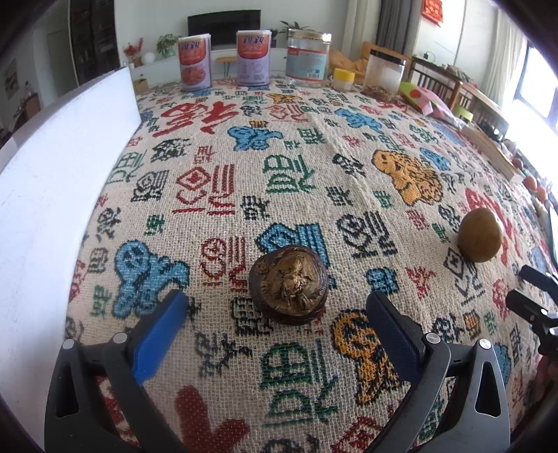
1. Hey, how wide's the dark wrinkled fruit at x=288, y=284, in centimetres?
It measures about 3.9cm.
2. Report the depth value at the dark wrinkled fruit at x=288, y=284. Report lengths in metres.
0.095m, roughly.
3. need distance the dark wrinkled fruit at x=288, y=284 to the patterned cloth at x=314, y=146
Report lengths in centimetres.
~16.9cm
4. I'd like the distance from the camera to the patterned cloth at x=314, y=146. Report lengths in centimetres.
I'd estimate 21.5cm.
